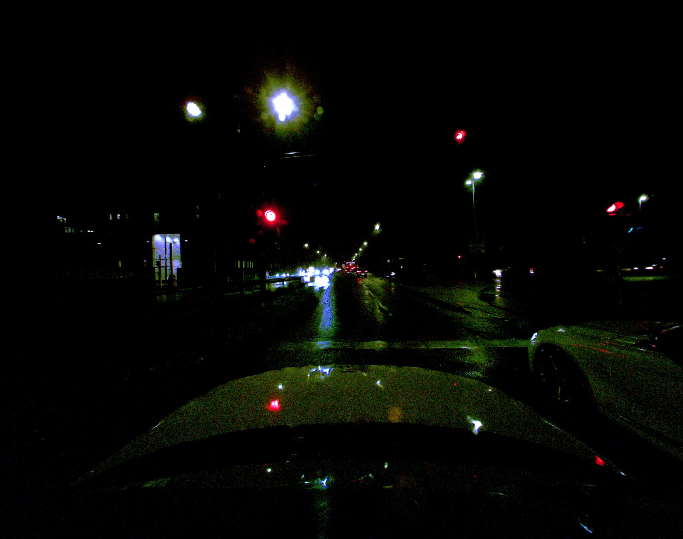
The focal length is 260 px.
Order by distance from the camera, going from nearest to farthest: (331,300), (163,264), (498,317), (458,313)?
(498,317) → (458,313) → (331,300) → (163,264)

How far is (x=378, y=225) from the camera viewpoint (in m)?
53.3

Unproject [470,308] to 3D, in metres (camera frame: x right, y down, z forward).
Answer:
(4.52, 1.44, 9.31)

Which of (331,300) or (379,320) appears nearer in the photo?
(379,320)

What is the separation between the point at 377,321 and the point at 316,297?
6823 millimetres

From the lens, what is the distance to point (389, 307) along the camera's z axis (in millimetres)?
10078

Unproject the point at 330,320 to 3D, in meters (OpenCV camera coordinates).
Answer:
(-0.49, 1.55, 7.68)

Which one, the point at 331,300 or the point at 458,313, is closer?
the point at 458,313

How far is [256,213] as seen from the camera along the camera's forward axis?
876 cm

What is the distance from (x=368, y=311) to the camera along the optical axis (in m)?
9.20

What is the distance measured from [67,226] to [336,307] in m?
7.96

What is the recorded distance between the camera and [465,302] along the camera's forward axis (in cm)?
1074

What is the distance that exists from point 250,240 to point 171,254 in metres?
35.4

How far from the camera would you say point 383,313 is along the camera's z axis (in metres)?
8.63

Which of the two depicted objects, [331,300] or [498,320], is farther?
[331,300]

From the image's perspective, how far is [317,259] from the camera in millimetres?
42144

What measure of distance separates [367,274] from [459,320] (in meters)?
33.9

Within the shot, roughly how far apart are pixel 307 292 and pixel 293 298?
274 centimetres

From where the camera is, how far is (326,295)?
576 inches

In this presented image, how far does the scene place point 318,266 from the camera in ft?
138

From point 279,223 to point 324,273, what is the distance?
1327 inches

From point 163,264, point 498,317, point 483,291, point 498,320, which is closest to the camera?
point 498,320

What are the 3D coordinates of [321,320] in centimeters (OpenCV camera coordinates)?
(-76, 158, 781)
